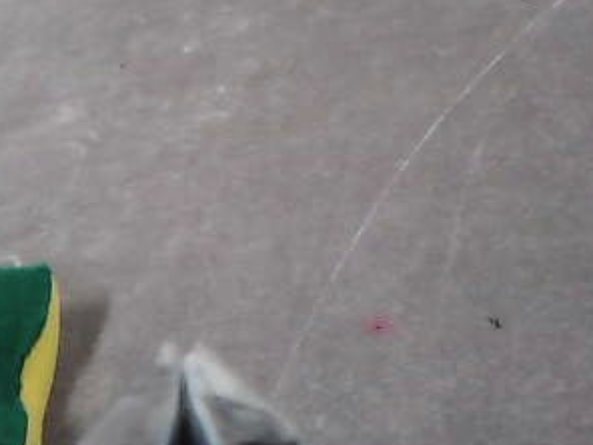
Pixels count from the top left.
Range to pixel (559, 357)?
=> 0.289 m.
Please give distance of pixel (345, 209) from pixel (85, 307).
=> 0.111 m.
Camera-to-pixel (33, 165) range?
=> 0.440 m.
